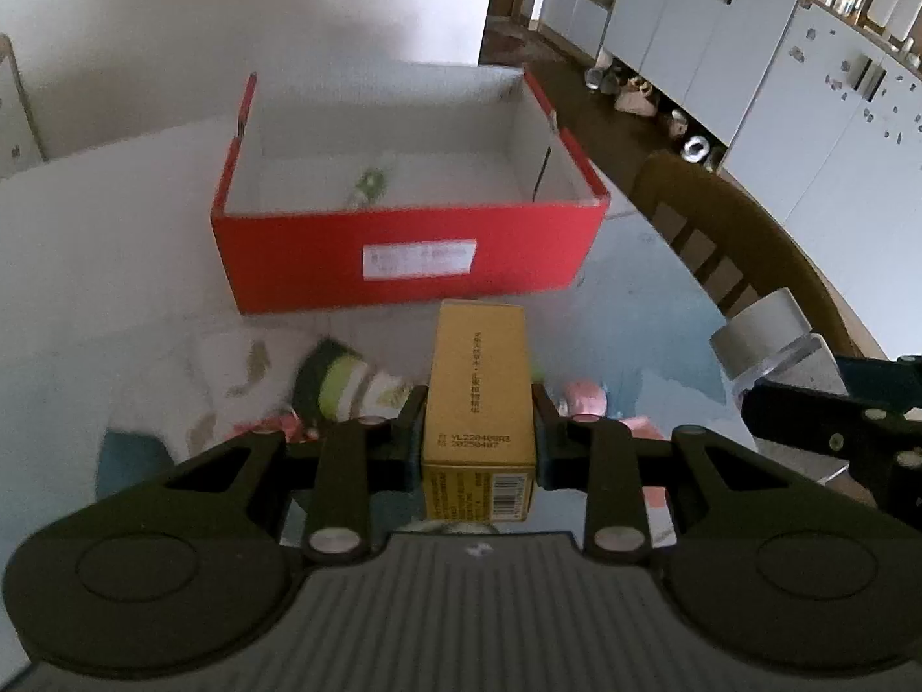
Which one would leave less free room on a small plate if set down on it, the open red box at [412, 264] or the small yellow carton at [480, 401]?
The open red box
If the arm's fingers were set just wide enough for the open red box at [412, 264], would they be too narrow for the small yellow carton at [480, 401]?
No
